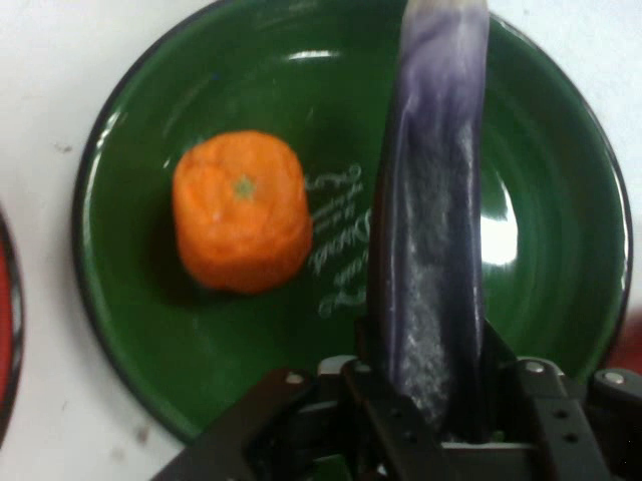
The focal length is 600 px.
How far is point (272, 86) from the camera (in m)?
0.272
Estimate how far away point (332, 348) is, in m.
0.255
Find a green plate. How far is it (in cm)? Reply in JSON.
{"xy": [150, 331], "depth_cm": 24.1}
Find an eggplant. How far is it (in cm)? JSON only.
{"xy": [431, 230], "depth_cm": 16.3}
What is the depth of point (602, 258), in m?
0.259
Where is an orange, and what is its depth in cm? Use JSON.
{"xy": [241, 210], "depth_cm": 21.8}
